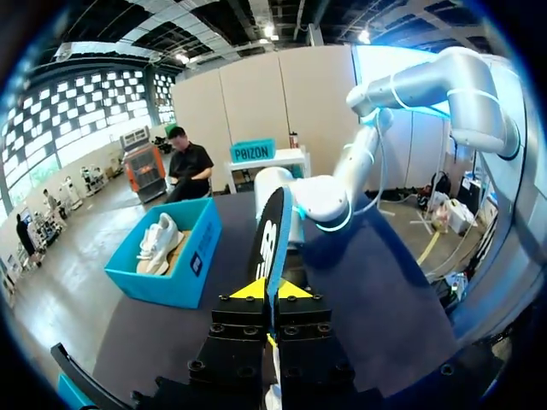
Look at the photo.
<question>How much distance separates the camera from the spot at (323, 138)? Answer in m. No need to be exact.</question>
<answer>1.84 meters</answer>
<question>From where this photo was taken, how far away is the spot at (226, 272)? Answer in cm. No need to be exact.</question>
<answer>51 centimeters</answer>
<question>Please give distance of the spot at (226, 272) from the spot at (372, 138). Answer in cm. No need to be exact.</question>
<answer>59 centimeters</answer>
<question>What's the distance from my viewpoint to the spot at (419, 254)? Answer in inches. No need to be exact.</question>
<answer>48 inches</answer>
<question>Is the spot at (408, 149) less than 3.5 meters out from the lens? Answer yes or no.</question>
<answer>Yes</answer>
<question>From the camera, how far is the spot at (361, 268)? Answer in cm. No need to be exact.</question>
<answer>44 centimeters</answer>
